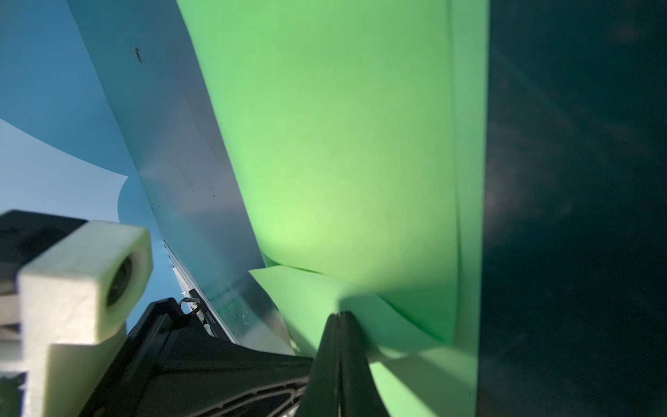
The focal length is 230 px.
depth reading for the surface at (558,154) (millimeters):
37
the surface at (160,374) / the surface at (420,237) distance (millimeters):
138
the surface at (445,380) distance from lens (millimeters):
69
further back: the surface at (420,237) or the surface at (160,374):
surface at (160,374)
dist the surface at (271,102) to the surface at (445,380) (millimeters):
96
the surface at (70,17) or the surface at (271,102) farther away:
surface at (70,17)
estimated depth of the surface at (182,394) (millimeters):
105
